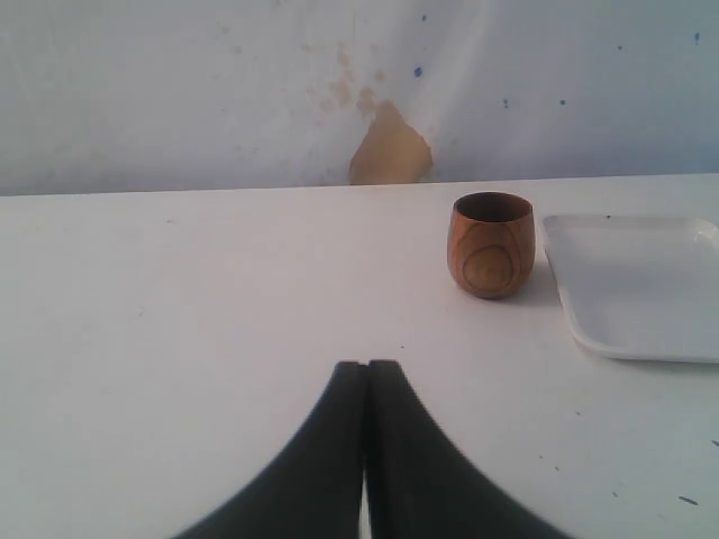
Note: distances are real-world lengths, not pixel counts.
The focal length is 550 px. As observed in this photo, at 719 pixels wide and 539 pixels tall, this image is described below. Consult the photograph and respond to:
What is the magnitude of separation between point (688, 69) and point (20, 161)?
2.869 ft

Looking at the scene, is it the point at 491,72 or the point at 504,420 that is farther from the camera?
the point at 491,72

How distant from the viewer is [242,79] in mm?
705

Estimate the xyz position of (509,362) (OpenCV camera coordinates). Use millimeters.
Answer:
(110, 86, 405)

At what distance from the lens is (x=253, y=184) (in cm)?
77.0

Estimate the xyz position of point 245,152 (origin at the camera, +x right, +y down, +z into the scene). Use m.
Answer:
(-0.153, -0.125, 0.748)

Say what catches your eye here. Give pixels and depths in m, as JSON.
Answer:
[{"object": "wooden cup", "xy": [491, 243], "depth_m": 0.453}, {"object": "tray", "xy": [640, 282], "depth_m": 0.490}]

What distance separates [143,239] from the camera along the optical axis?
61.8 cm

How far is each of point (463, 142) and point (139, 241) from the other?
16.70 inches

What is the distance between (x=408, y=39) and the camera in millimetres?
684

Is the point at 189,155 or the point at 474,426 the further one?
the point at 189,155

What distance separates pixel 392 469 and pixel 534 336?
14.96 inches

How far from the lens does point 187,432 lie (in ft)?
1.173

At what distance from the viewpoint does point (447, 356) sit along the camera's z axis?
0.413 m

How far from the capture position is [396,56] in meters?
0.692

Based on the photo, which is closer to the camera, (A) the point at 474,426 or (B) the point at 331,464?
(B) the point at 331,464

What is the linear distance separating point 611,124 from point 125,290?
2.030ft

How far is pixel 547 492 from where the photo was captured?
306 mm
